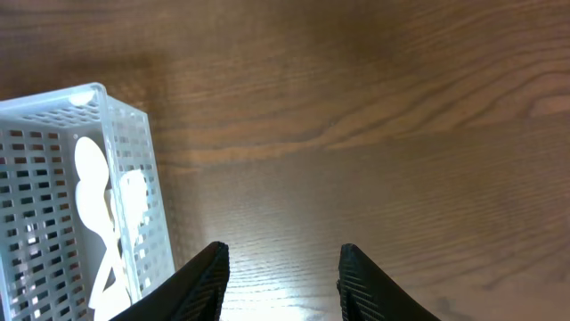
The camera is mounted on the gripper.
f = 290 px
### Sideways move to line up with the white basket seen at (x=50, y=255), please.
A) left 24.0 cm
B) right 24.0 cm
A

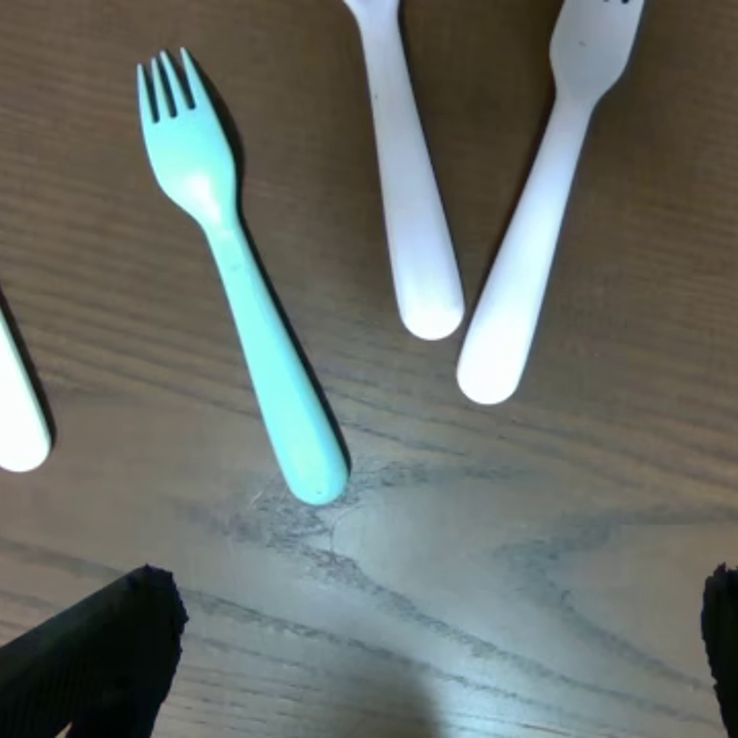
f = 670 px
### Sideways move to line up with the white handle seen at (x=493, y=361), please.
right 2.0 cm

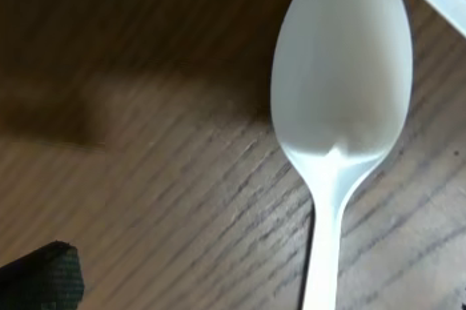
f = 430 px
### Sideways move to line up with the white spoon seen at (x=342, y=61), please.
right 1.9 cm

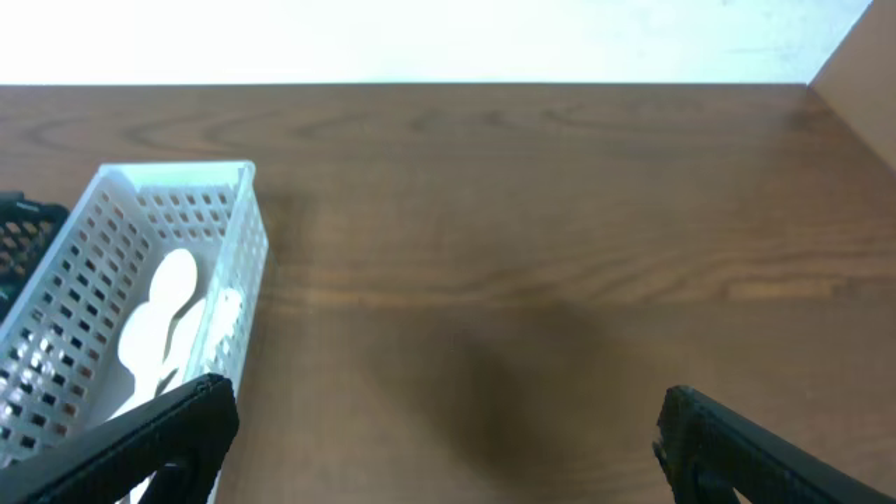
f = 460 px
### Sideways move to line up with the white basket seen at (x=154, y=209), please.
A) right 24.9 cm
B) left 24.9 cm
B

